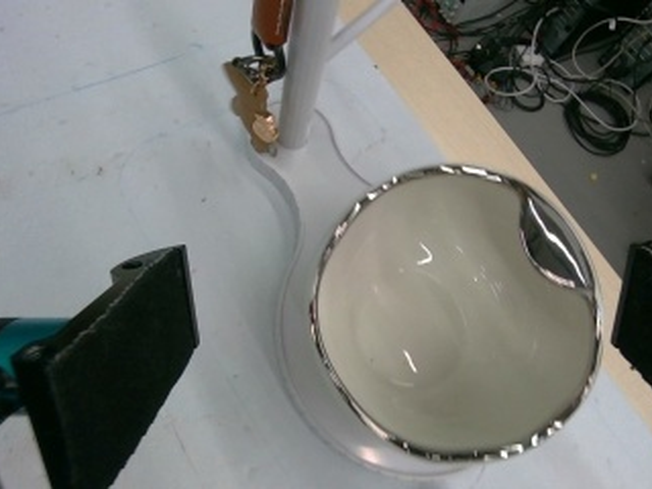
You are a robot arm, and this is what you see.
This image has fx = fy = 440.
How wide should I open the fingers to get around the white egg-shaped bowl at (453, 314) in inches? -> That'd be about 4.8 in.
Please tell me the depth of the white egg-shaped bowl at (453, 314) as seen from the camera. I need it in inches. -> Approximately 10.4 in.
